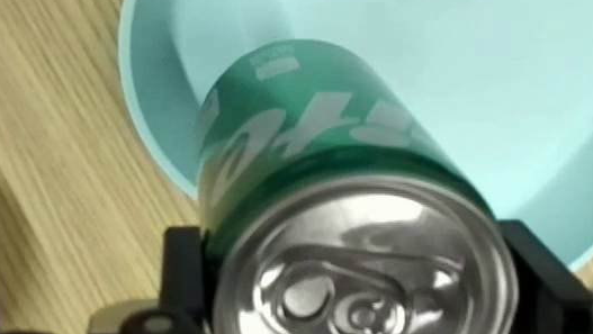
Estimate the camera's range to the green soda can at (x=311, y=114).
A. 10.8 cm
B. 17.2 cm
B
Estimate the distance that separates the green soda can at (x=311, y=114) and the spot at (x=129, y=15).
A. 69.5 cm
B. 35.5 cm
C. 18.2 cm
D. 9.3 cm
D
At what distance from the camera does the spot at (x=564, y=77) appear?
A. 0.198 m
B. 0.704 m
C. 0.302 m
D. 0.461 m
C
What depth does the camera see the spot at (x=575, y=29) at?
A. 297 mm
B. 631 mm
A
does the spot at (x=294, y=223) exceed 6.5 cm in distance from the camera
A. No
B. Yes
B
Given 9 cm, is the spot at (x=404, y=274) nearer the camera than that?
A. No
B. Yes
A
